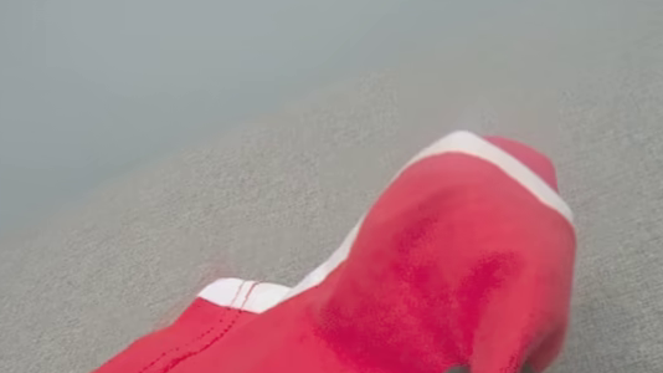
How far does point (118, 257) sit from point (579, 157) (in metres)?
0.237

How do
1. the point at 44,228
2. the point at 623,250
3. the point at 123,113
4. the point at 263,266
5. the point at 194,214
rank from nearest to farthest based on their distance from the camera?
1. the point at 623,250
2. the point at 263,266
3. the point at 194,214
4. the point at 44,228
5. the point at 123,113

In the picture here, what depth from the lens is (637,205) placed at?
18.4cm

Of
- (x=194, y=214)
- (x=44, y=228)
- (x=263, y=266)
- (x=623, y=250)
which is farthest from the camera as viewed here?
(x=44, y=228)

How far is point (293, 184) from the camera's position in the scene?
309mm

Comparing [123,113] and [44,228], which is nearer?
[44,228]

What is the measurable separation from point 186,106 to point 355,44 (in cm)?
20.8

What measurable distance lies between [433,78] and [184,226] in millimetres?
145

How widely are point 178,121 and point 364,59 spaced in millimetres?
231

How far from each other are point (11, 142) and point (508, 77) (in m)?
0.705

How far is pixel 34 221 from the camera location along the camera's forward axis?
0.473 metres

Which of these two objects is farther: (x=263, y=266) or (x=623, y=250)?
(x=263, y=266)

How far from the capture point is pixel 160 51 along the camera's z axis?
746mm

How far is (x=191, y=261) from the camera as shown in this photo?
0.297 metres

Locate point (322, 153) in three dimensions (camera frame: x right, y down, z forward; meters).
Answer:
(-0.004, -0.015, 0.320)

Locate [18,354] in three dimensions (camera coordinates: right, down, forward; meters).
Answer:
(-0.145, 0.080, 0.314)

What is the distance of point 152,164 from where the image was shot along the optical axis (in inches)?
17.59

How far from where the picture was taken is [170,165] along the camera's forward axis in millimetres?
424

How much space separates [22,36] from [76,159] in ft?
0.486

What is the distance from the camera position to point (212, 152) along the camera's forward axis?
0.407m

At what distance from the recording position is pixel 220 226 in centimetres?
31.0

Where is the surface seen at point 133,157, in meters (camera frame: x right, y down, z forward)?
(-0.230, -0.028, 0.830)

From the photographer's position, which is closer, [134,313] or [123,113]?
[134,313]
